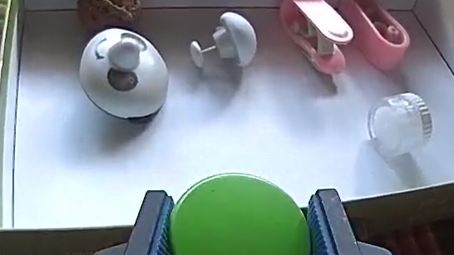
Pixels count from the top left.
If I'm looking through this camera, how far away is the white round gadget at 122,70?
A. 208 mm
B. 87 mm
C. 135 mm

A.

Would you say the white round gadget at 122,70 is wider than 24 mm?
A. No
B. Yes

B.

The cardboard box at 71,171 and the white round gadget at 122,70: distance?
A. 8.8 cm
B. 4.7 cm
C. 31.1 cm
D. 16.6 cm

B.

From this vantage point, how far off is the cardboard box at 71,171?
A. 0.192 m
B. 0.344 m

A.

